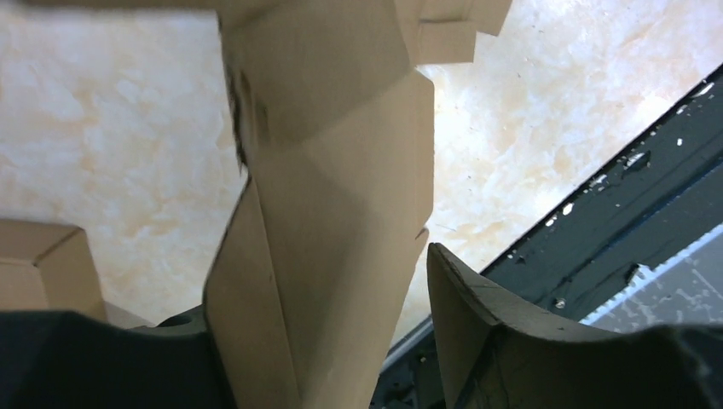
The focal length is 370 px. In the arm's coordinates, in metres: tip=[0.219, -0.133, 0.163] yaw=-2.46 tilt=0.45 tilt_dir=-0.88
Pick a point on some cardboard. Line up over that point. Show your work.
Cardboard: pixel (49, 276)
Spot straight below the gripper: (368, 150)
Offset right in the image ~ -0.245 m
Offset up in the image ~ -0.088 m
Image right, in the arm's axes = (cos(yaw), sin(yaw)) = (cos(-2.46), sin(-2.46)) = (-0.777, -0.630)
Image up, in the arm's axes = (-sin(yaw), cos(yaw)) = (0.630, -0.777)
Move = offset right * image right + offset up * image up = -0.245 * (-0.777, -0.630) + (-0.088) * (0.630, -0.777) = (0.135, 0.223) m
New position = tip + move = (0.219, -0.133) + (0.135, 0.223) = (0.354, 0.090) m
Length of the move = sqrt(0.135**2 + 0.223**2) = 0.261 m
Already lined up (within 0.02 m)? 0.261 >= 0.02, so no
